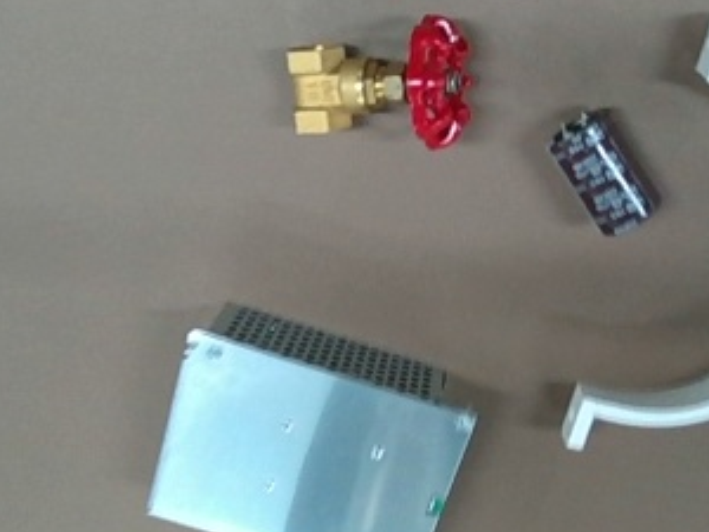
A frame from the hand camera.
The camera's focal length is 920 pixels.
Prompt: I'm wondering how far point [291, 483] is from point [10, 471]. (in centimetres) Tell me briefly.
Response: The direct distance between point [10, 471] and point [291, 483] works out to 15.8 cm.

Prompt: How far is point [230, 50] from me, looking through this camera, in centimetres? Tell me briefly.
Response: The depth of point [230, 50] is 39.5 cm.

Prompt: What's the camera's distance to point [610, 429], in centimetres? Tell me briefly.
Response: Looking through the camera, point [610, 429] is about 43.3 cm away.

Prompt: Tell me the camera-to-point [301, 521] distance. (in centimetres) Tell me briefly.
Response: The z-distance from the camera to point [301, 521] is 42.6 cm.

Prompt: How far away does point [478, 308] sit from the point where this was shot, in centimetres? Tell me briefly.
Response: The range from the camera to point [478, 308] is 42.1 cm.

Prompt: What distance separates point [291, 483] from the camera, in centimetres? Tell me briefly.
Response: Point [291, 483] is at a depth of 42.0 cm.

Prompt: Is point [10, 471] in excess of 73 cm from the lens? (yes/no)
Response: No

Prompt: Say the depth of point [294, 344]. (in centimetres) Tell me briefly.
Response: The distance between the lens and point [294, 344] is 41.9 cm.

